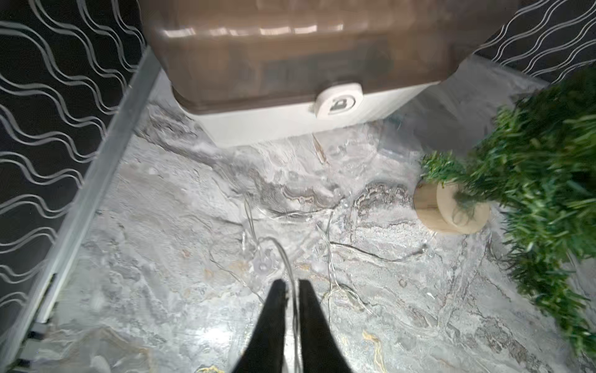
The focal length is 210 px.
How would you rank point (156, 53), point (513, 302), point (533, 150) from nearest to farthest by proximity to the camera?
point (156, 53), point (533, 150), point (513, 302)

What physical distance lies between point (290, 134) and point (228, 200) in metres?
0.139

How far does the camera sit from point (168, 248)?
0.306 meters

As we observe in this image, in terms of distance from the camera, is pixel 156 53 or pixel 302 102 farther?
pixel 302 102

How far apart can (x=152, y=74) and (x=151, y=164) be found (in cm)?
15.1

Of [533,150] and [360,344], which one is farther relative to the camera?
[360,344]

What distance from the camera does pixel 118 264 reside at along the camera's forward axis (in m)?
0.295

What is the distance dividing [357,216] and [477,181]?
0.164m

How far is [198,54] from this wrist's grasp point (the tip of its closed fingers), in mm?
159

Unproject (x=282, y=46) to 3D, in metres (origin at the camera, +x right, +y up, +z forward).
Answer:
(-0.008, 0.090, 0.154)

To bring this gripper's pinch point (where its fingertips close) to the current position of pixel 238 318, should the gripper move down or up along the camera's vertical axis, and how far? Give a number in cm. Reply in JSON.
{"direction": "down", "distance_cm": 14.0}

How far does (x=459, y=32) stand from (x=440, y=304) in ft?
1.192

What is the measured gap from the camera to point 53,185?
26.7cm

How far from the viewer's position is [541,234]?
177mm

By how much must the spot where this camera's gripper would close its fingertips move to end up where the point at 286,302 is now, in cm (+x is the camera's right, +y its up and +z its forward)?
(-1.1, -12.6, 21.6)

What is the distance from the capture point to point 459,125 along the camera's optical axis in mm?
417

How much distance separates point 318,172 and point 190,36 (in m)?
0.259

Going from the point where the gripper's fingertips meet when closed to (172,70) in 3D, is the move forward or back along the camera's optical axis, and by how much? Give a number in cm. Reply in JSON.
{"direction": "forward", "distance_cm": 6.5}

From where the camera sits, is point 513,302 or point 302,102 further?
point 513,302

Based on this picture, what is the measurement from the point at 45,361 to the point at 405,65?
536mm

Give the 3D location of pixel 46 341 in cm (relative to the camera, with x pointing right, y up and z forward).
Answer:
(-31.8, -19.9, 26.8)

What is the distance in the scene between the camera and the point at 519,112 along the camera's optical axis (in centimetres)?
19.4

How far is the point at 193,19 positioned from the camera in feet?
0.456

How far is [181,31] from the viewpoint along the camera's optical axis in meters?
0.138

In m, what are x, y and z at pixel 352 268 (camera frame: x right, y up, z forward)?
(0.095, -0.137, 0.334)

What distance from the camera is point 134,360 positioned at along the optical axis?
27.4 centimetres

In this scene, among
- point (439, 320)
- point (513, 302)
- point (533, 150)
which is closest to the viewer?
point (533, 150)
